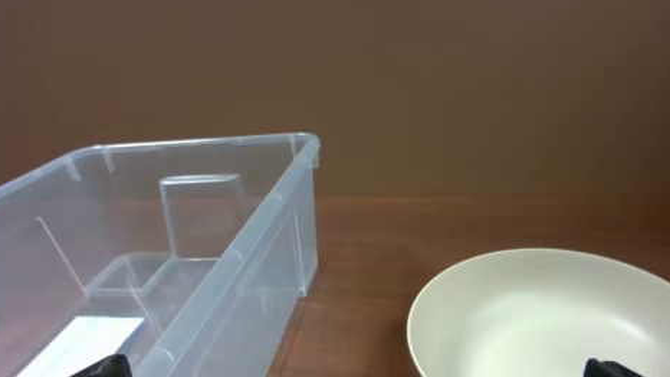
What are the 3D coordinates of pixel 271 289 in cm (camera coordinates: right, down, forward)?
(-4.7, 7.7, 35.5)

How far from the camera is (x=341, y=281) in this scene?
1.518 feet

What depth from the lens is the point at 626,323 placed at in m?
0.334

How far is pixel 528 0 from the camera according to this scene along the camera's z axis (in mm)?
493

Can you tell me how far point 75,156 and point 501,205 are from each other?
48.9cm

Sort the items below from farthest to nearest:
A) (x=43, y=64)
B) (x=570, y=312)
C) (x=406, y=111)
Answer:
1. (x=43, y=64)
2. (x=406, y=111)
3. (x=570, y=312)

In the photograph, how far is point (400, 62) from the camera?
21.90 inches

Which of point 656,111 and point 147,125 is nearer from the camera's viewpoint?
point 656,111

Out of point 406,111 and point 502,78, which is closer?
point 502,78

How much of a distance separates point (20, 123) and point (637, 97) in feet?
2.763

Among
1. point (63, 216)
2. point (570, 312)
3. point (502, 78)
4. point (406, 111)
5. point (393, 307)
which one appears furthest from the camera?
point (406, 111)

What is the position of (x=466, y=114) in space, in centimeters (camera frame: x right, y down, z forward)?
(16.2, -9.0, 56.3)

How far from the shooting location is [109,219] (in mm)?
542

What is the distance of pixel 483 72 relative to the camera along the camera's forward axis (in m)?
0.537

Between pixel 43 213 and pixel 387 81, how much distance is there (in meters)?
0.391

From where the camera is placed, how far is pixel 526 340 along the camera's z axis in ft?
1.144

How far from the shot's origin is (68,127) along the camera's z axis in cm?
71.5

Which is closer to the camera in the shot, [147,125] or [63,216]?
[63,216]

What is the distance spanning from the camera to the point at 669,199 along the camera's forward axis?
20.73 inches

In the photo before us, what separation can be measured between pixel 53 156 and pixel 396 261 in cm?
57.3

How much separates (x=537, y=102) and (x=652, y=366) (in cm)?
32.6

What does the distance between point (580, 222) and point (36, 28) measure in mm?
731

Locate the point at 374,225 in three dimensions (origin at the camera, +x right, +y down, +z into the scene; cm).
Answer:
(5.0, 4.5, 56.6)
